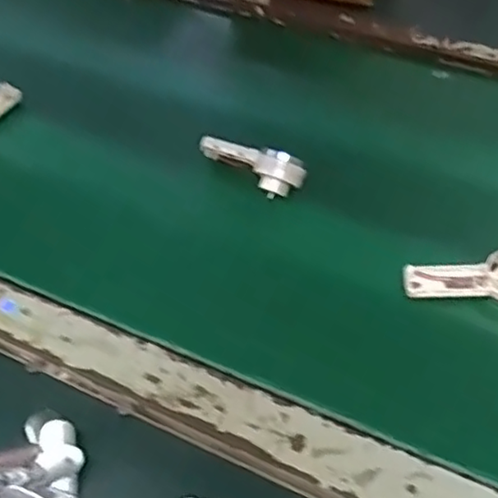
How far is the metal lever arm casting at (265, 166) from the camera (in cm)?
53.0
